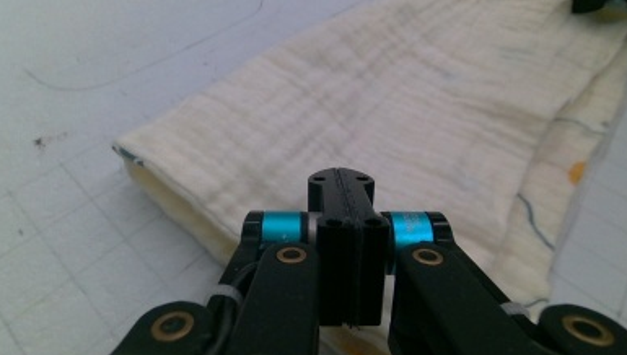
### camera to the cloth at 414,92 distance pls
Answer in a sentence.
The camera is separated from the cloth at 414,92 by 19.1 cm.

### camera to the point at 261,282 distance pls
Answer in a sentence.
The camera is separated from the point at 261,282 by 6.3 cm.

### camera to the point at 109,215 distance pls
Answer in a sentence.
The camera is separated from the point at 109,215 by 12.9 cm.

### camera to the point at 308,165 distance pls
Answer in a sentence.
The camera is separated from the point at 308,165 by 15.3 cm.

